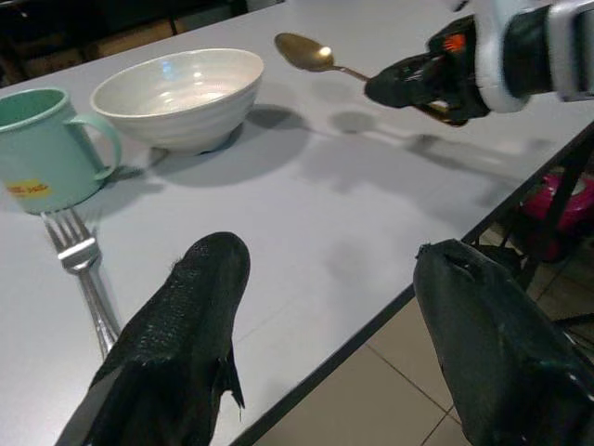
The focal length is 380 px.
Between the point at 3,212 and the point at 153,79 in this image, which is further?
the point at 153,79

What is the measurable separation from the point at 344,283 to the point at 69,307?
17.4 centimetres

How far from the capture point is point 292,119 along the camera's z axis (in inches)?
15.32

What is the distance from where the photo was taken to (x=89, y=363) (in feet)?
0.676

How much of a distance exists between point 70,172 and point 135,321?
291 mm

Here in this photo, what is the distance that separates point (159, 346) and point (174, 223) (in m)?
0.240

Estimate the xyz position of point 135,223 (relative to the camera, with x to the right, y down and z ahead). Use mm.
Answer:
(-126, -3, 292)

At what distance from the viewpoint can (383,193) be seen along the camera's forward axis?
286 mm

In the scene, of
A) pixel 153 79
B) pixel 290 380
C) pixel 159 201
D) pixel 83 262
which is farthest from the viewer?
pixel 153 79

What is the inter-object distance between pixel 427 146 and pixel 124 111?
0.906 feet

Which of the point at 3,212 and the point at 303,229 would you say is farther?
the point at 3,212

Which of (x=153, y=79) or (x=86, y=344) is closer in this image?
(x=86, y=344)

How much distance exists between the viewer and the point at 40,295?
0.248 m

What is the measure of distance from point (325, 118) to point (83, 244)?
24.6 centimetres

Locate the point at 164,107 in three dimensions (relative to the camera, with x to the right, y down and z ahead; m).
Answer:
(-0.136, -0.121, 0.381)

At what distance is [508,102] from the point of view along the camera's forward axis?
0.215 metres

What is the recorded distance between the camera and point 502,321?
2.50 inches

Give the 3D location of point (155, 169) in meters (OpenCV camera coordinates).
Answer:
(-0.132, -0.053, 0.346)

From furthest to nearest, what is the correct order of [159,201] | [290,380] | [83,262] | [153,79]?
1. [153,79]
2. [159,201]
3. [83,262]
4. [290,380]

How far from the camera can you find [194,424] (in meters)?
0.065

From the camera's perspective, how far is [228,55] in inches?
15.04

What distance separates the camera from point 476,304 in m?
0.070

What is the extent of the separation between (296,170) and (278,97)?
0.150 meters
